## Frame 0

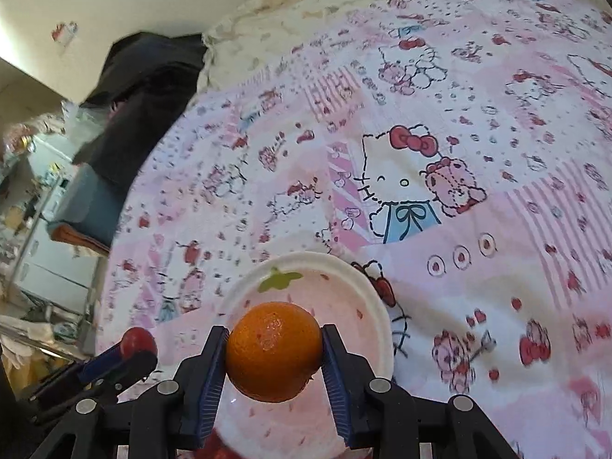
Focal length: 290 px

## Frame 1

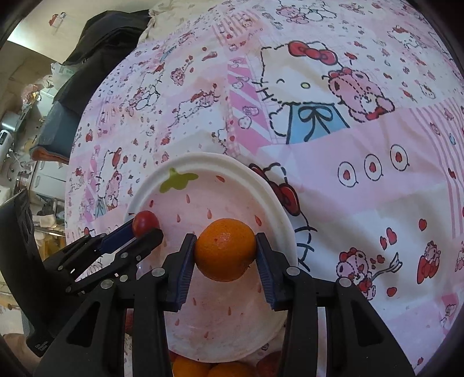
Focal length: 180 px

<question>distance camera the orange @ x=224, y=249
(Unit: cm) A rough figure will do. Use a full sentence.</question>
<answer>The estimated depth of the orange @ x=224, y=249 from the camera is 10 cm.</answer>
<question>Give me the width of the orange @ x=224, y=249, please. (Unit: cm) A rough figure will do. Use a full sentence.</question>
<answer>In reality, the orange @ x=224, y=249 is 4 cm wide.</answer>
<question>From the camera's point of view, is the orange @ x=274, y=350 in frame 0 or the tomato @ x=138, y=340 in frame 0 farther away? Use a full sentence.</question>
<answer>Of the tomato @ x=138, y=340 in frame 0 and the orange @ x=274, y=350 in frame 0, the more remote from the camera is the tomato.</answer>
